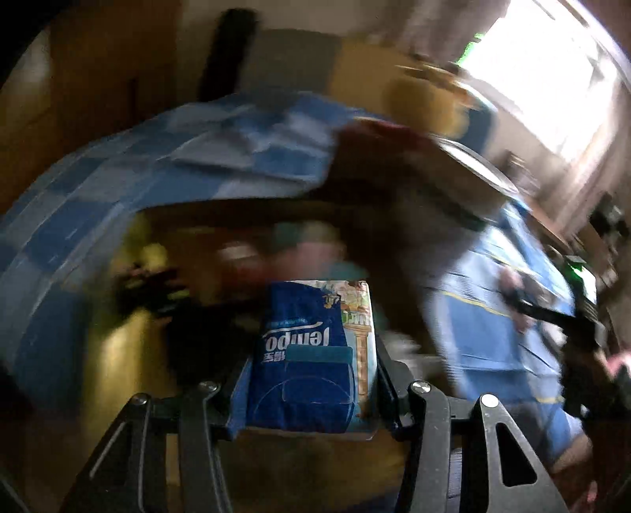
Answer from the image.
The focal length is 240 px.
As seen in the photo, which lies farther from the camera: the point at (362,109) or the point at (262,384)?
The point at (362,109)
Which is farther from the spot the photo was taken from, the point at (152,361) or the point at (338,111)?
The point at (338,111)
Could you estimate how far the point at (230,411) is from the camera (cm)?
6.7 centimeters
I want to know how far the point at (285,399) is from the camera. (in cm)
8.1 centimeters
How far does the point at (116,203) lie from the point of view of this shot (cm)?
28.0 centimeters
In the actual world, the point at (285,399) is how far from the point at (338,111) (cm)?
74.4 centimeters
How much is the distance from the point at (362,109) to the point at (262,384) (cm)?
99.1 centimeters
